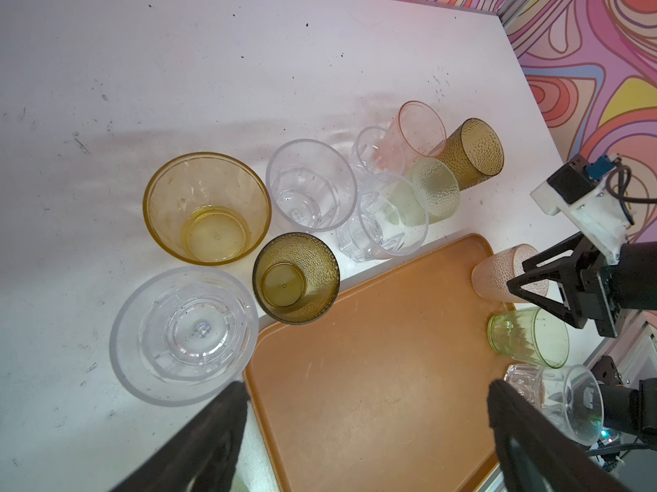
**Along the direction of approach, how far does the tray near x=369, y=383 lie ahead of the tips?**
6.0 inches

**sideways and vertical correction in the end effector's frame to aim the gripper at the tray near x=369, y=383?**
0.2 inches to the right; 7.5 inches down

